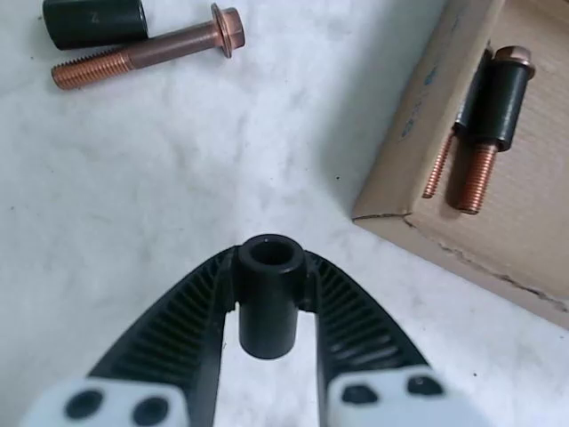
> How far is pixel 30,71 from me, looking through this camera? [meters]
0.153 meters
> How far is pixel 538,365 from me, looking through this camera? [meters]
0.176 meters
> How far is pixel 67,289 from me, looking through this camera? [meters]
0.148 meters
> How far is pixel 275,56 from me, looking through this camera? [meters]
0.168 meters
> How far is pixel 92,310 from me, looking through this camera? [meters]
0.149 meters
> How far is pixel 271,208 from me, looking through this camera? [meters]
0.163 meters
